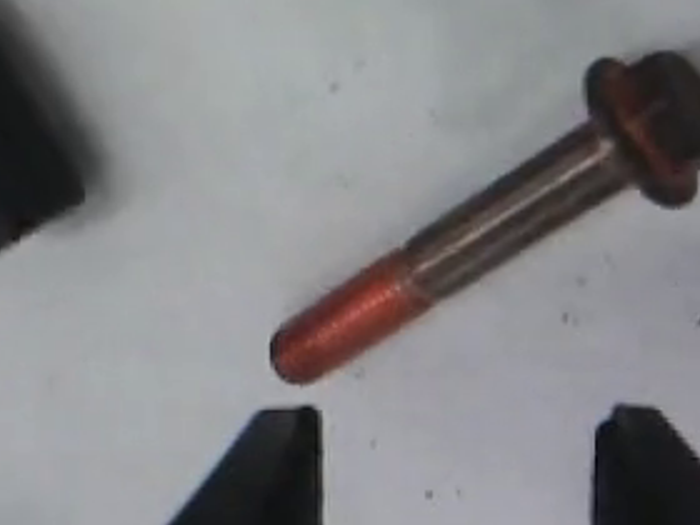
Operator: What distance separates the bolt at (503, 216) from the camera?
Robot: 15.6 centimetres.
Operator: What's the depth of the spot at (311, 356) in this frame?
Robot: 17.7 centimetres.
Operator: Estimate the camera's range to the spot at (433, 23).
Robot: 16.0 centimetres.
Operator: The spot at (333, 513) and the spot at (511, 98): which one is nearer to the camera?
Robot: The spot at (511, 98).
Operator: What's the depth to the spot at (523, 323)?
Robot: 17.2 centimetres.
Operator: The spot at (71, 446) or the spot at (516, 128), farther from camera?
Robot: The spot at (71, 446).
